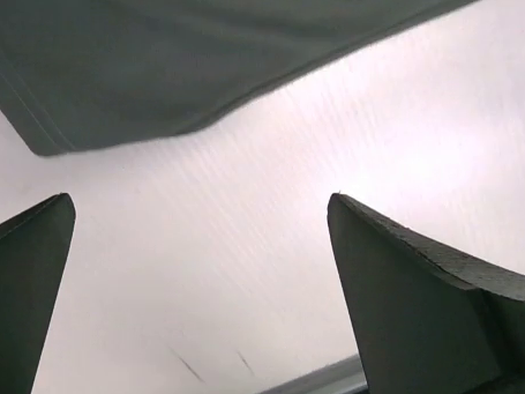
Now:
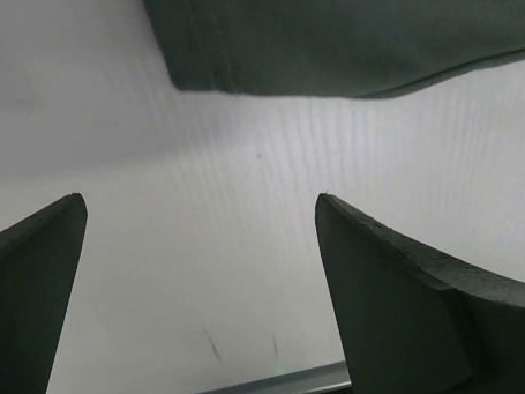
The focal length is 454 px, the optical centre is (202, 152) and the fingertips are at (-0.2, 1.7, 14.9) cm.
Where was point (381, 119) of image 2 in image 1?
[219, 147]
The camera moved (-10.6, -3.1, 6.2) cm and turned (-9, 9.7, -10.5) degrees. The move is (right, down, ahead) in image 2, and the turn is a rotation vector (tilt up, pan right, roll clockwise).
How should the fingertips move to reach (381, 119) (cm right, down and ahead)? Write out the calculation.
In image 1: (219, 147)
Lens distortion: small
With the camera's turn undone = (219, 147) rotated by (9, -9.7, 10.5) degrees = (149, 71)
Disparity in x = 149 - 381 = -232 px
Pixels from centre = 149 - 202 = -53 px
Depth = (focal length * move right - pixels from centre * move ahead) / disparity = (454 * (-10.6) - (-53) * 6.2) / (-232) = (-4812.4 - (-328.6)) / (-232) = -4483.8 / (-232) = 19.3 cm
Right of the camera = (x - centre x) * depth / focal length = (381 - 202) * 19.3 / 454 = 7.6 cm
Down from the camera = (y - centre y) * depth / focal length = (119 - 152) * 19.3 / 454 = -1.4 cm
From the fingertips = (right, down, depth) - fingertips = (7.6, -1.4, 19.3) - (-0.2, 1.7, 14.9) = (7.8, -3.1, 4.4) cm
Would the fingertips close on that exact spot? no
